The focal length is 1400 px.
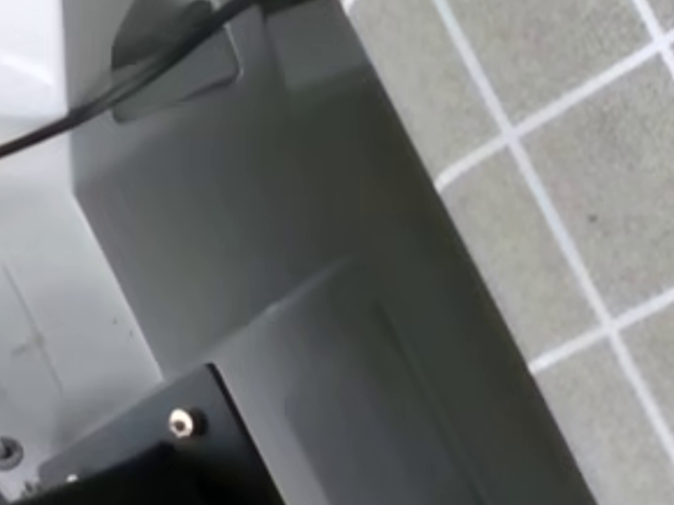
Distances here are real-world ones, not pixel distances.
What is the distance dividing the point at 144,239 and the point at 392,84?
207 mm

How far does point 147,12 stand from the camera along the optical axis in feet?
1.657

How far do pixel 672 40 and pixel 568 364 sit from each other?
0.076m

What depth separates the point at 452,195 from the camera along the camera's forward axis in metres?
0.331

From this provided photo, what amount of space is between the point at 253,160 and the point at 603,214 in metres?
0.277

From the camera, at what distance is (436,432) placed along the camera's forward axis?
21.50 inches

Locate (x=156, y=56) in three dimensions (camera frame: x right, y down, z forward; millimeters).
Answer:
(-65, -70, 516)

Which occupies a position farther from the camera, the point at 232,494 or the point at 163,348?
the point at 163,348

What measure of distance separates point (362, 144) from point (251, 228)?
0.080m

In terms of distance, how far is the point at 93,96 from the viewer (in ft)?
1.622

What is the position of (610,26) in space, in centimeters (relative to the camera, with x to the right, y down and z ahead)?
(5.9, -4.9, 30.5)

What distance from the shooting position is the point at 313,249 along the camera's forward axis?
57.0 cm

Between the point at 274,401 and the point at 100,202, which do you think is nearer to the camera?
the point at 274,401

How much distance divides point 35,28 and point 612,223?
233 mm

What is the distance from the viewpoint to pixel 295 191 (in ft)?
1.892

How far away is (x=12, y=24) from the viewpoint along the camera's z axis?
469 mm

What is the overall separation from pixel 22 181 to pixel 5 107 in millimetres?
31

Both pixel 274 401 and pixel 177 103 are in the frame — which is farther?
pixel 177 103

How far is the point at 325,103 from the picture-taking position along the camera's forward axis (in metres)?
0.608

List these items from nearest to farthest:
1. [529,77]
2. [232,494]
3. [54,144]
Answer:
[529,77]
[232,494]
[54,144]

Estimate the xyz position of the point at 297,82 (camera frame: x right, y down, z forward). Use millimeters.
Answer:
(-16, -71, 594)

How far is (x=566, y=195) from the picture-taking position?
12.38 inches

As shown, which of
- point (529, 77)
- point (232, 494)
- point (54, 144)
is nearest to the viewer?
point (529, 77)
